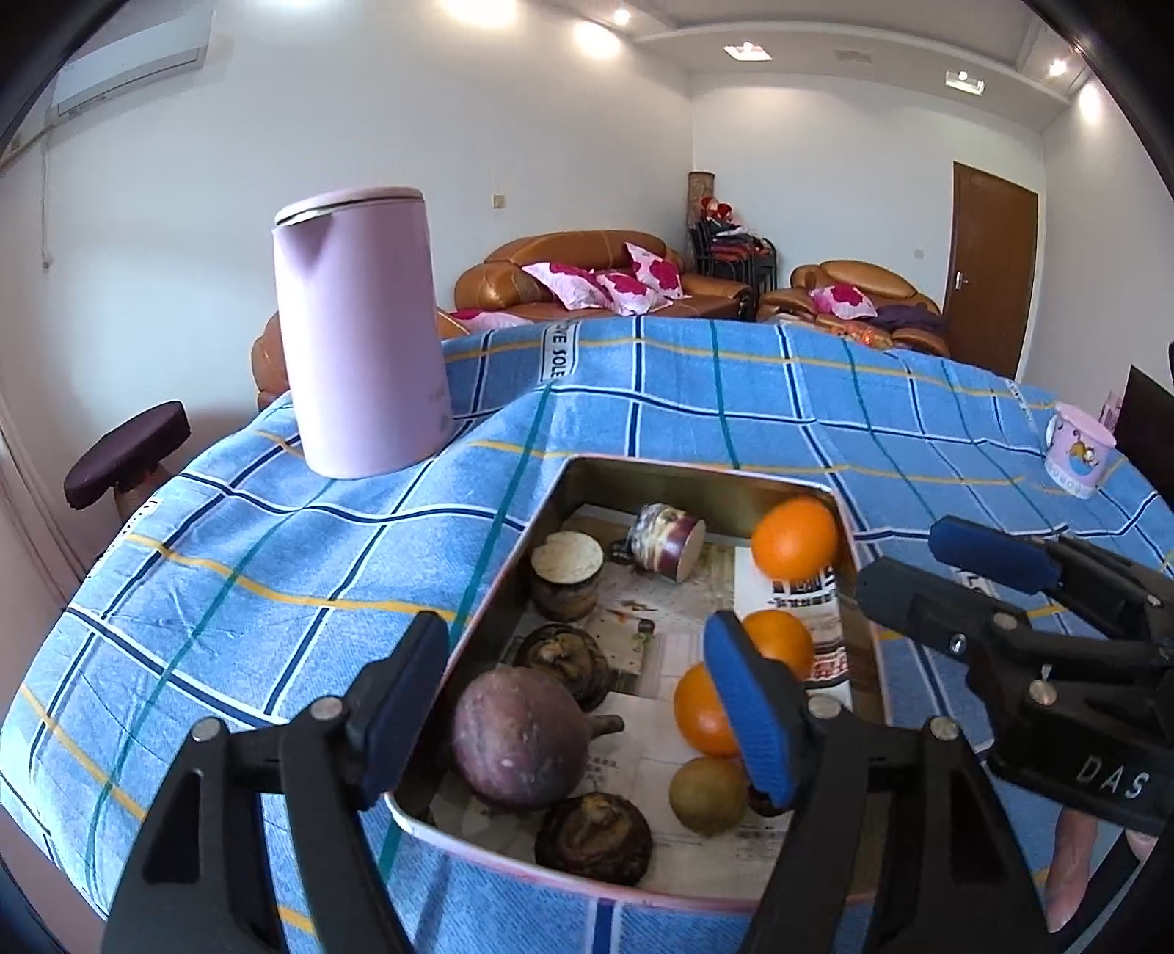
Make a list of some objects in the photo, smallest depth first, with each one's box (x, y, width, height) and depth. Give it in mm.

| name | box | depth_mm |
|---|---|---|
| dark brown mushroom | [535, 793, 118, 93] | 107 |
| purple round vegetable | [453, 668, 171, 141] | 113 |
| small brown round fruit | [669, 757, 79, 80] | 117 |
| orange fruit | [674, 663, 66, 95] | 136 |
| orange fruit | [741, 609, 75, 73] | 159 |
| dark brown mushroom | [514, 623, 100, 89] | 163 |
| orange fruit | [751, 496, 88, 86] | 194 |
| rectangular metal tray | [386, 456, 502, 455] | 234 |
| pink electric kettle | [273, 188, 180, 290] | 282 |
| pink floral pillow | [451, 308, 81, 26] | 1367 |
| brown leather sofa | [251, 309, 216, 101] | 1397 |
| pink floral pillow | [523, 263, 88, 47] | 2114 |
| brown leather sofa | [454, 230, 299, 91] | 2160 |
| pink floral pillow | [595, 271, 75, 45] | 2325 |
| pink floral pillow | [809, 283, 69, 37] | 2634 |
| brown leather sofa | [757, 260, 193, 97] | 2701 |
| pink floral pillow | [626, 243, 59, 56] | 2748 |

